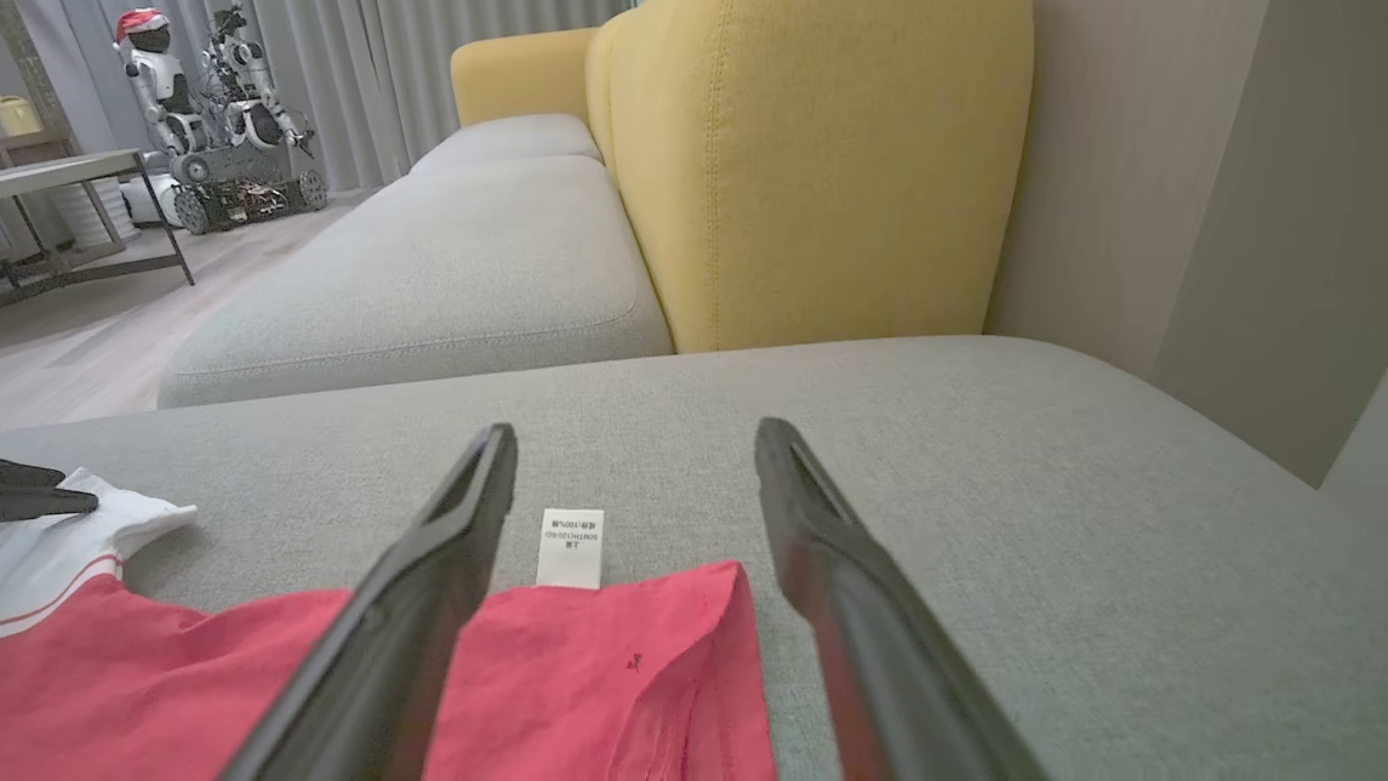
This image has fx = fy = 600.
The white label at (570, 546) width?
1.0 inches
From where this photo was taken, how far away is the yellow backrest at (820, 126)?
19.2 inches
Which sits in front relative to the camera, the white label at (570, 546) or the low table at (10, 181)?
The white label
